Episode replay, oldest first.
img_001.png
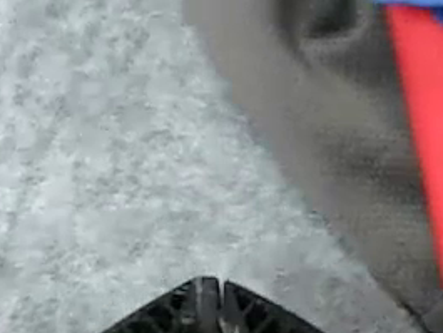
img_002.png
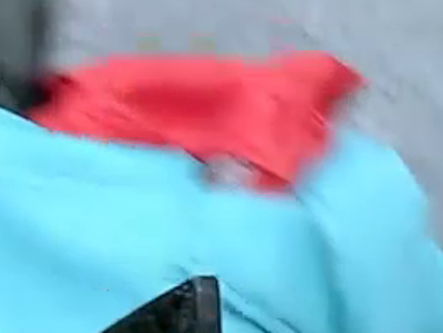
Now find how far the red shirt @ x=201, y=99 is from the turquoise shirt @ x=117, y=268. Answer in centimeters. roughly 6.2 centimetres
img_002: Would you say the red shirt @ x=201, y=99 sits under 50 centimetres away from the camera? yes
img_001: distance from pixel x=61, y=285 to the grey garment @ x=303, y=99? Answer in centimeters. approx 5.7 centimetres
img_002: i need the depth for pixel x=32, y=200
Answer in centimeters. The depth is 21.4 centimetres.
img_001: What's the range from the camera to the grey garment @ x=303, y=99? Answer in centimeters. About 13.7 centimetres.
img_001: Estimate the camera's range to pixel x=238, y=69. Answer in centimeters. Approximately 14.1 centimetres.
